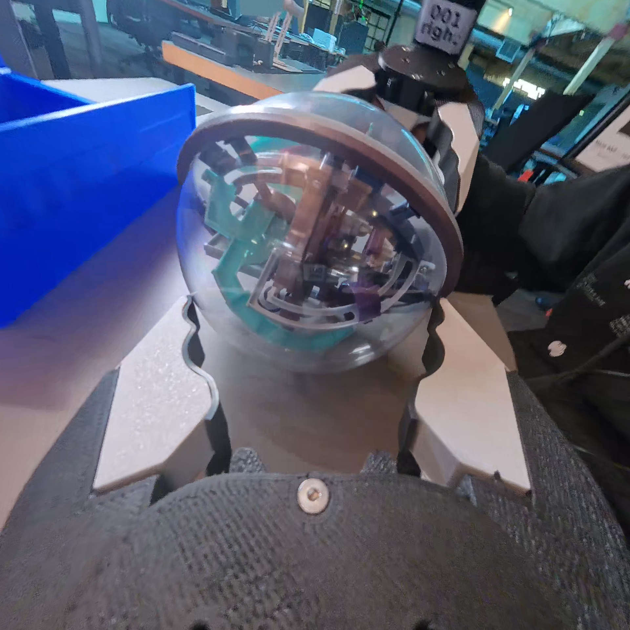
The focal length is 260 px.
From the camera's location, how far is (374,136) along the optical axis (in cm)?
9.3

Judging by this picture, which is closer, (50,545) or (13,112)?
(50,545)

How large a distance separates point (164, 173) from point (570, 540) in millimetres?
369

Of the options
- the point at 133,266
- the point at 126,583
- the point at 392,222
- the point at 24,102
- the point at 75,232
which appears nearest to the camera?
the point at 126,583

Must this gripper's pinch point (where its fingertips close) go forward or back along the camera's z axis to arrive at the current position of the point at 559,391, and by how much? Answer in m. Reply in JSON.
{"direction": "forward", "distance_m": 0.071}

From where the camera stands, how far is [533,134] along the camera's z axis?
0.896 m

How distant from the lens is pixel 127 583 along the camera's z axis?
0.131 feet

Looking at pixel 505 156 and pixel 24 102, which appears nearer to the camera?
pixel 24 102

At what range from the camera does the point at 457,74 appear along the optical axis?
0.214 m

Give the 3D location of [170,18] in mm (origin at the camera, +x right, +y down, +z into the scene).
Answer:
(-1463, -2994, 2669)

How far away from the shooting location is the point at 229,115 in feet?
0.295

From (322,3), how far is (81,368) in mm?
7281

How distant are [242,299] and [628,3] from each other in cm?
748.4

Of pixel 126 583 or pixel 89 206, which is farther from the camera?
pixel 89 206

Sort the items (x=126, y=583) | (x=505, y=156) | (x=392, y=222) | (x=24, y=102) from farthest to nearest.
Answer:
(x=505, y=156) → (x=24, y=102) → (x=392, y=222) → (x=126, y=583)

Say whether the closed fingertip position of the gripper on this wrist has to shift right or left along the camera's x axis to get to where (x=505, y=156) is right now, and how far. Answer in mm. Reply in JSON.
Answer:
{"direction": "right", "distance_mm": 693}

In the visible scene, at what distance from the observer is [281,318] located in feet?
0.386

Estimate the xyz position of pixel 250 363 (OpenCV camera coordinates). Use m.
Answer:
(-0.047, 0.035, 0.193)

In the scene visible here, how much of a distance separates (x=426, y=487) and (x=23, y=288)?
0.236m

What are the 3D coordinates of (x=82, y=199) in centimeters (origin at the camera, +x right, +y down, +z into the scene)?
(-16.3, -8.1, 18.5)

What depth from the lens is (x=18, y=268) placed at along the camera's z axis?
0.155m

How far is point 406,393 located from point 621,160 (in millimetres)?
784

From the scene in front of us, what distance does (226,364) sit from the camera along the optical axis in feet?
0.613

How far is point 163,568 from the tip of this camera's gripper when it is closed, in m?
0.126

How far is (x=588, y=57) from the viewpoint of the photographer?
14.935 feet

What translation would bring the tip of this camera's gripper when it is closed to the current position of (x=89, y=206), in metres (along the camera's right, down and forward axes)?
(-0.166, -0.065, 0.041)

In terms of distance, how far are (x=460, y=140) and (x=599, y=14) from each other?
7.210 metres
